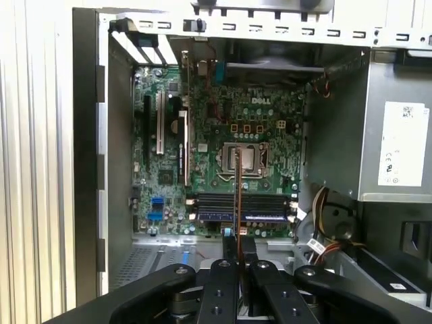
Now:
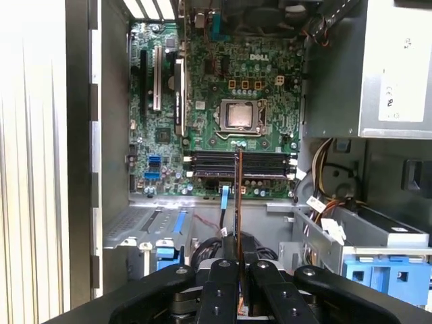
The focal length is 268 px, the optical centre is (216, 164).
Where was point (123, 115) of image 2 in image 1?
[127, 158]
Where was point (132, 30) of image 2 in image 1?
[136, 75]
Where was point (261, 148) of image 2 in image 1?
[262, 189]
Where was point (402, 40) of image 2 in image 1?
[401, 109]
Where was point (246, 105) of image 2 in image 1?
[247, 148]
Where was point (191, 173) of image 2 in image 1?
[193, 216]
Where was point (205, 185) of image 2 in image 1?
[207, 225]
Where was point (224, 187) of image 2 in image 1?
[226, 229]
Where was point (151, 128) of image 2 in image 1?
[154, 170]
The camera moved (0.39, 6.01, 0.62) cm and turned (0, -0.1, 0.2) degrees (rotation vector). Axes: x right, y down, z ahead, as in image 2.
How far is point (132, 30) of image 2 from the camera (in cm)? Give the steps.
Match in image 1: (136, 75)
Lens distortion: small
Without the rotation = (136, 75) rotated by (0, 0.1, -0.2) degrees = (136, 75)
Disparity in y = 75 - 30 = 45 px
Pixels from centre = 75 - 164 = -89 px
Depth = (focal length × move down - pixels from centre × move ahead) / disparity = (268 × 6.01 - (-89) × 0.62) / 45 = (1610.68 - (-55.18)) / 45 = 1665.86 / 45 = 37.0 cm
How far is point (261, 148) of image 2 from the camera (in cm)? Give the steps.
Match in image 1: (262, 189)
Lens distortion: small
Without the rotation = (262, 189) rotated by (0, 0.1, -0.2) degrees = (263, 189)
Disparity in y = 189 - 148 = 41 px
Pixels from centre = 189 - 164 = 25 px
Depth = (focal length × move down - pixels from centre × move ahead) / disparity = (268 × 6.01 - 25 × 0.62) / 41 = (1610.68 - 15.5) / 41 = 1595.18 / 41 = 38.9 cm
